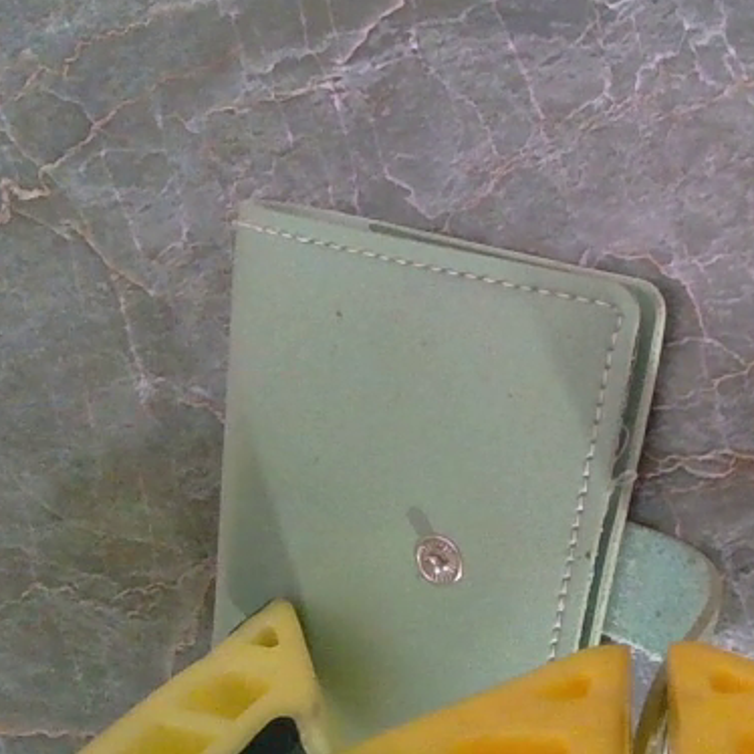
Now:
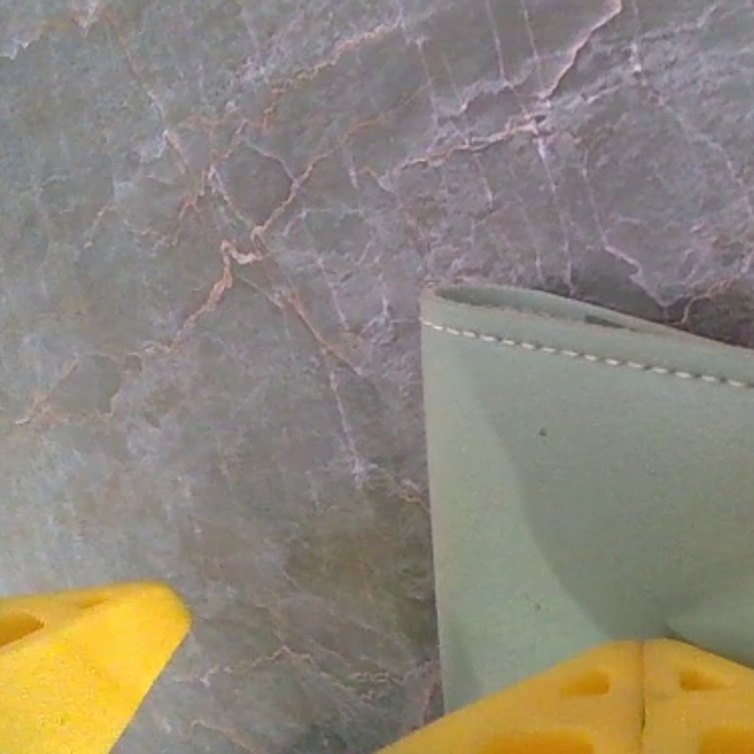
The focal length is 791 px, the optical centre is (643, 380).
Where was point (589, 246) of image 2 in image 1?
[373, 177]
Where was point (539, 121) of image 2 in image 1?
[335, 81]
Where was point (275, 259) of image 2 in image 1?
[65, 194]
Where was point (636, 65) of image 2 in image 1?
[413, 44]
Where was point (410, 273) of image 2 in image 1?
[211, 202]
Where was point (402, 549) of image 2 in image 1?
[185, 453]
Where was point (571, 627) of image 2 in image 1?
[353, 456]
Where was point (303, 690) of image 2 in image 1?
[56, 626]
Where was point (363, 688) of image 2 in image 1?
[131, 604]
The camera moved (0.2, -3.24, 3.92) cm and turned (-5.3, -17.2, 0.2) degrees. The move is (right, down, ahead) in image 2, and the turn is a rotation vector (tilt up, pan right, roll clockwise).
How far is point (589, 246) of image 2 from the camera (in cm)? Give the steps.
Match in image 1: (373, 177)
Lens distortion: small
Without the rotation = (373, 177) rotated by (5.3, 17.2, -0.2) degrees = (616, 110)
Parallax in y = 110 - 246 = -136 px
Pixels from centre = 110 - 380 = -270 px
Depth = (focal length * move down - pixels from centre * move ahead) / parallax = (791 * (-3.24) - (-270) * 3.92) / (-136) = (-2562.84 - (-1058.4)) / (-136) = -1504.44 / (-136) = 11.1 cm
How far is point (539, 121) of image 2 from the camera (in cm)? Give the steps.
Match in image 1: (335, 81)
Lens distortion: small
Without the rotation = (335, 81) rotated by (5.3, 17.2, -0.2) degrees = (579, 18)
Parallax in y = 18 - 121 = -103 px
Pixels from centre = 18 - 380 = -362 px
Depth = (focal length * move down - pixels from centre * move ahead) / parallax = (791 * (-3.24) - (-362) * 3.92) / (-103) = (-2562.84 - (-1419.04)) / (-103) = -1143.8 / (-103) = 11.1 cm
